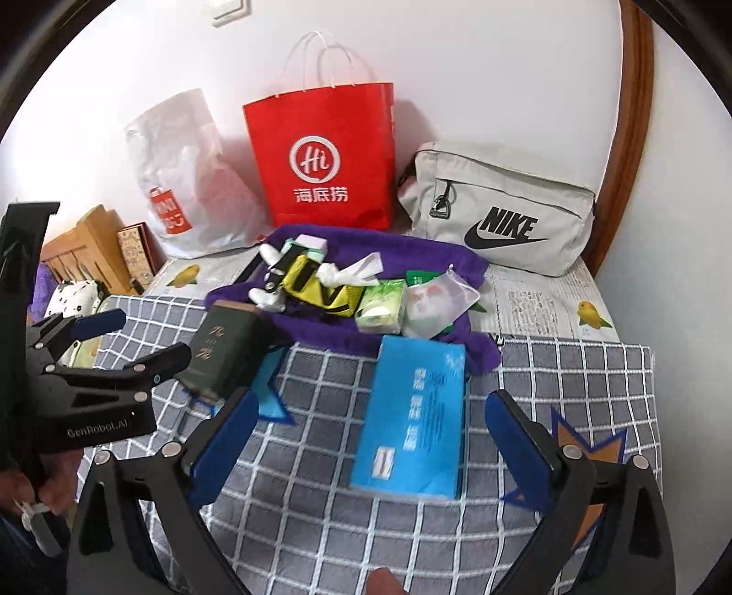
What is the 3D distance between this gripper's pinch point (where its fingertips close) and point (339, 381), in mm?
203

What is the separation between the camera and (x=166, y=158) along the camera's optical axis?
32.1 centimetres

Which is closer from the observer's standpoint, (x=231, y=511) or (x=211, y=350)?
(x=231, y=511)

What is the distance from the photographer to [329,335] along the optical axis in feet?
1.079

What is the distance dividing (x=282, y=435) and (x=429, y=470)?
16.5 cm

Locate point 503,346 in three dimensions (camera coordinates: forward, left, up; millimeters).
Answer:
(330, -168, -45)

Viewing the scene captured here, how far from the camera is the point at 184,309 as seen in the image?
0.390 m

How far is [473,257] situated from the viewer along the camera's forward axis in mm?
415

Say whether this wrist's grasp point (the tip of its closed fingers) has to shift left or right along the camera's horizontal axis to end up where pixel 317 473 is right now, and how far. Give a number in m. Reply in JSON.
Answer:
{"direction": "left", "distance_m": 0.056}

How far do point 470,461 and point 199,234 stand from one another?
548mm

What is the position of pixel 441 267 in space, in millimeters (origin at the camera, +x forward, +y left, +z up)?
(432, -110, 68)

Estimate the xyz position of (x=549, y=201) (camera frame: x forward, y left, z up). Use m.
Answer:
(0.369, -0.290, 0.180)

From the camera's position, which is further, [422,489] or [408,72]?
[408,72]

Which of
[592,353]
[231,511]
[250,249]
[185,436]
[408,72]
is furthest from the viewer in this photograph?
[250,249]

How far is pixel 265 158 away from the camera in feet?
1.340

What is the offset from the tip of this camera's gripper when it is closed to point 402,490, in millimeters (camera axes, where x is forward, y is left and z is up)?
(61, -23, -105)

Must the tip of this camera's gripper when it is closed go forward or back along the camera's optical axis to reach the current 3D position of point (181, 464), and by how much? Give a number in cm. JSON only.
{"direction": "back", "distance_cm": 6.9}

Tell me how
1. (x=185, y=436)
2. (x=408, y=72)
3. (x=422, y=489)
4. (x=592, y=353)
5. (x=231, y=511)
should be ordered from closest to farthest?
(x=422, y=489) < (x=231, y=511) < (x=185, y=436) < (x=592, y=353) < (x=408, y=72)

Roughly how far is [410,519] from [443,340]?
8.07 inches

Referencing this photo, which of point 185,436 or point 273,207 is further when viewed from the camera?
point 273,207

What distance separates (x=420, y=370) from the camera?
26.1 centimetres

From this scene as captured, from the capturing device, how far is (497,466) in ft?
0.787

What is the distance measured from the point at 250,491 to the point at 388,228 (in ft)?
1.490

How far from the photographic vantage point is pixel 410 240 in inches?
17.60

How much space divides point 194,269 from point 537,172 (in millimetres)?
656

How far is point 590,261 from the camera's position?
1.771ft

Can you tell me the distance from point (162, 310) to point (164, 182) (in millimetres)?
222
